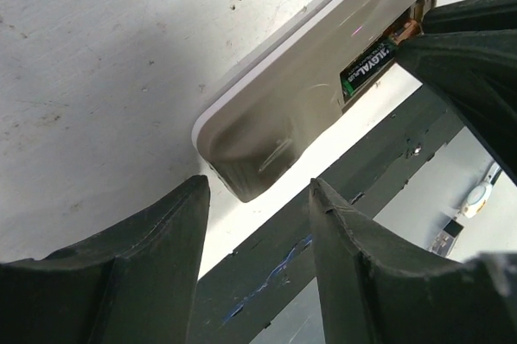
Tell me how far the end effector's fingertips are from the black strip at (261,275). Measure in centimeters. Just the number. 11.8
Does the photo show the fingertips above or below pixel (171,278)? above
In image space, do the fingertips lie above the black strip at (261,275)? yes
